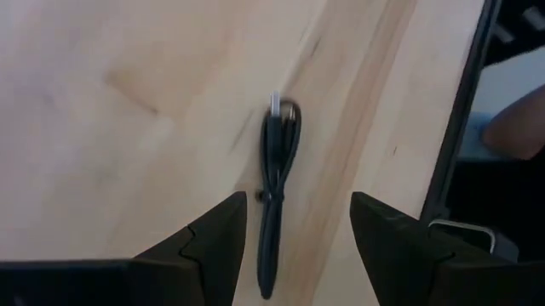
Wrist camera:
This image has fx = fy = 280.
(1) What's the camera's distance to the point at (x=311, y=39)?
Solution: 20.5 centimetres.
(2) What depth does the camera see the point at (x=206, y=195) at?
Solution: 16.5 centimetres.
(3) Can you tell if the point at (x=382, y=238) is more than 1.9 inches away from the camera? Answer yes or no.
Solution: Yes.
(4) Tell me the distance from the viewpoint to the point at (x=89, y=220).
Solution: 14.1 centimetres.
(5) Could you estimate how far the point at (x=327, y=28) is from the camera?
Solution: 21.3 centimetres.
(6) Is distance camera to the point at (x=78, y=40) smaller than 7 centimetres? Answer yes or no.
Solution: No.
